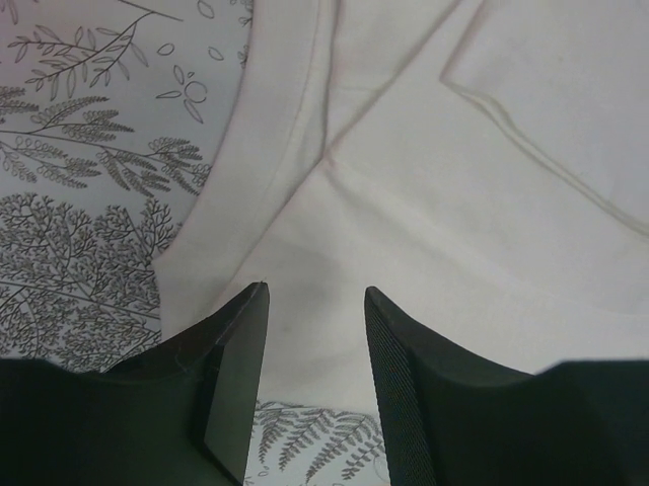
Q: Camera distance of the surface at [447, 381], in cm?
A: approx. 6.2 centimeters
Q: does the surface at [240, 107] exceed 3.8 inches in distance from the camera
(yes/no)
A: yes
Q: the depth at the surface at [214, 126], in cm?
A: approx. 15.8 centimeters
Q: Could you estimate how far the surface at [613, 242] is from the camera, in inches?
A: approx. 7.6 inches
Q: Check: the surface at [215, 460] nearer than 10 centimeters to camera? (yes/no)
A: yes
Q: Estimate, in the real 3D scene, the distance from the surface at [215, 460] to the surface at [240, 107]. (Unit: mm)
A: approx. 126 millimeters
